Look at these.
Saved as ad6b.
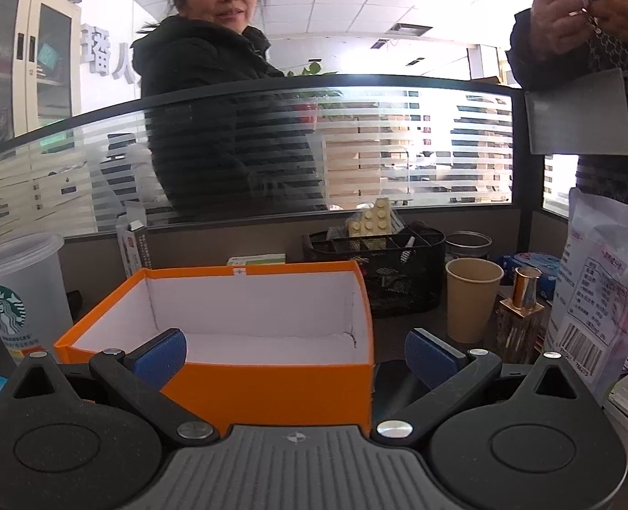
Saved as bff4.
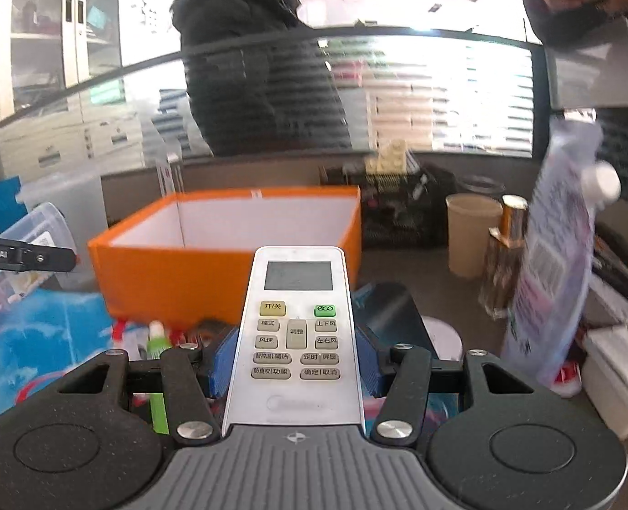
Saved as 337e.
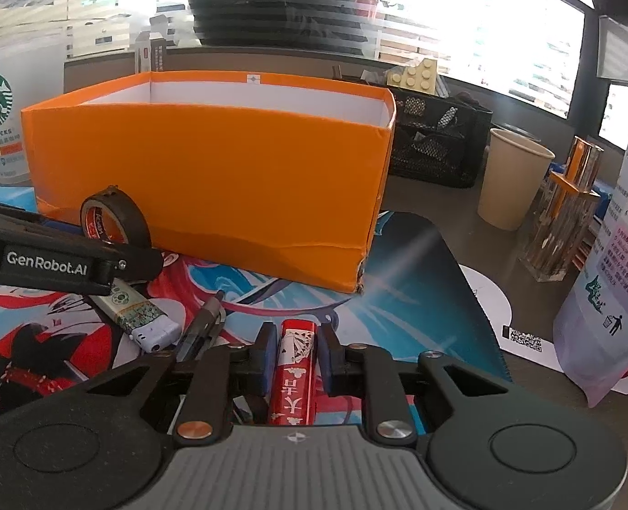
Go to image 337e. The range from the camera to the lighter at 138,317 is 6 inches.
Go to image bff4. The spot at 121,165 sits 24 inches from the camera.
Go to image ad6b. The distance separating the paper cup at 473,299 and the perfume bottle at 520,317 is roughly 3 inches.
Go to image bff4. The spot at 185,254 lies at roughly 12 inches from the camera.
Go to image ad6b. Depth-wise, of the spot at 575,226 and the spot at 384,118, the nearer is the spot at 575,226.
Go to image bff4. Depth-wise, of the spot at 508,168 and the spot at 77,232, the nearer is the spot at 77,232.
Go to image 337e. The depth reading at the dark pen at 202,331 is 6 inches.
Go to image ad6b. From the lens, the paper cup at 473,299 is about 15 inches away.
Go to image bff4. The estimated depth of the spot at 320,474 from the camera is 2 inches.
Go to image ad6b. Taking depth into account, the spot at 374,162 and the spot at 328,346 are 12 inches apart.
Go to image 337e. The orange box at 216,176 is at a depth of 7 inches.
